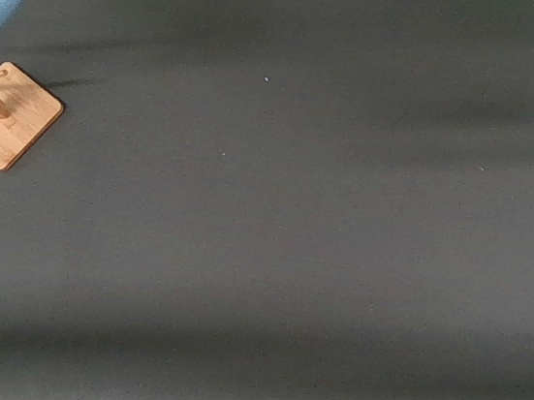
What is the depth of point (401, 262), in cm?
102.8
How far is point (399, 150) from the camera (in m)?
1.09
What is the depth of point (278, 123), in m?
1.12
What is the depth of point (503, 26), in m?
1.17
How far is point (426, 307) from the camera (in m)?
1.00
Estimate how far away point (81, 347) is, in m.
1.00
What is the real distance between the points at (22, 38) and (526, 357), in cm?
104.7
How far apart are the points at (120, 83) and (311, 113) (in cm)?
35.7
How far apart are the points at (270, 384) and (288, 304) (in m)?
0.12
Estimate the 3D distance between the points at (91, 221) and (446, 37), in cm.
70.9
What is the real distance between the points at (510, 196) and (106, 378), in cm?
71.2
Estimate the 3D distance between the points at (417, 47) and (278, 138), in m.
0.31
